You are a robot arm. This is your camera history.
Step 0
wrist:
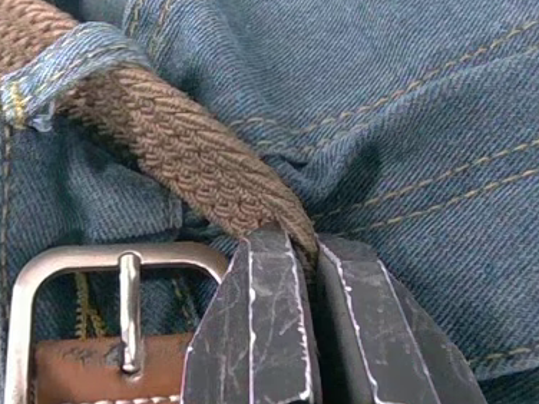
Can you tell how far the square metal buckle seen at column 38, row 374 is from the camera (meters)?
0.093 meters, roughly.
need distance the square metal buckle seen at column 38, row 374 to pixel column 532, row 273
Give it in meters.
It's about 0.084 meters.
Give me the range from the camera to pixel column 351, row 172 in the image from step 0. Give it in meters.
It's about 0.115 meters away.
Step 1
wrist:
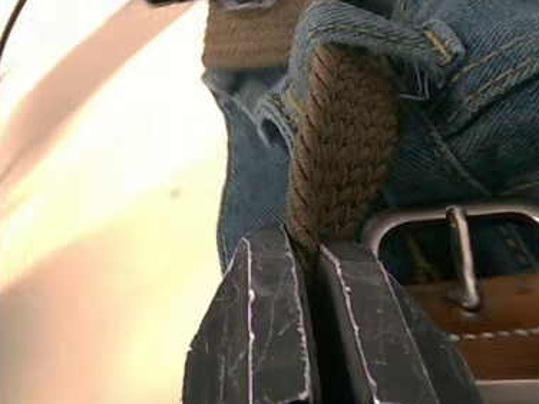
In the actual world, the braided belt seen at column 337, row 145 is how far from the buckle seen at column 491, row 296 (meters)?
That's roughly 0.039 meters.
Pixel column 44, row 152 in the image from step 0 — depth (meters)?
Somewhere near 0.117 meters.
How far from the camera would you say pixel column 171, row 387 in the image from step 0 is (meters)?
That's 0.096 meters.
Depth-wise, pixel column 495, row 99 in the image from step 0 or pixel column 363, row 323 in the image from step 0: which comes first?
Pixel column 363, row 323 in the image from step 0 is nearer the lens.
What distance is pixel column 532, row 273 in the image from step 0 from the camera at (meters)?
I'd say 0.096 meters.
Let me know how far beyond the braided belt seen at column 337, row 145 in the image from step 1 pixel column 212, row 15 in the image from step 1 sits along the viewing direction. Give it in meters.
The gap is 0.087 meters.
